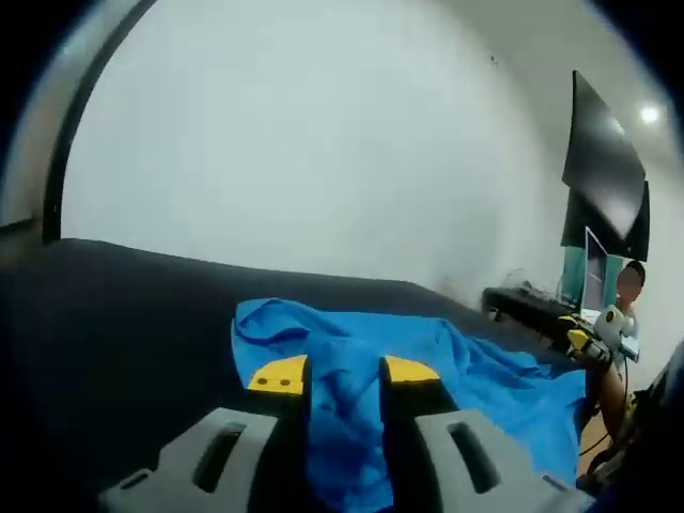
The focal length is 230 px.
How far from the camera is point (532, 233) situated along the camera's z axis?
141.4 centimetres

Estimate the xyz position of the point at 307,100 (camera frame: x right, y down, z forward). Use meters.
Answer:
(-0.102, -0.406, 0.481)

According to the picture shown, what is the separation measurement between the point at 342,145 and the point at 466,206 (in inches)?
24.39

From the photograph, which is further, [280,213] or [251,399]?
[280,213]

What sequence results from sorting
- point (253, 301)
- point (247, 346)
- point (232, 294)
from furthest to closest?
point (232, 294), point (253, 301), point (247, 346)

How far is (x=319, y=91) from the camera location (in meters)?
0.485

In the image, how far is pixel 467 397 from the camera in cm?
20.2

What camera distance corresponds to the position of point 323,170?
1.827 ft

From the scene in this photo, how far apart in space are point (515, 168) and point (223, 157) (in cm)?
150.5

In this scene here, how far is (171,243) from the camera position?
420 mm

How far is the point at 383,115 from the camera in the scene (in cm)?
58.8

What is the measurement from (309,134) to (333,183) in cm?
14.9

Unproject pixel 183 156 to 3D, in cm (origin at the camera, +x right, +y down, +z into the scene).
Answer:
(-37.6, -23.2, 38.2)

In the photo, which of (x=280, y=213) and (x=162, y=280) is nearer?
(x=162, y=280)

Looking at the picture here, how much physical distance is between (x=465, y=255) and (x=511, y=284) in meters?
0.795

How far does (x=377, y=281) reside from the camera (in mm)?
706

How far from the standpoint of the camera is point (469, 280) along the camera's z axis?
1027 millimetres
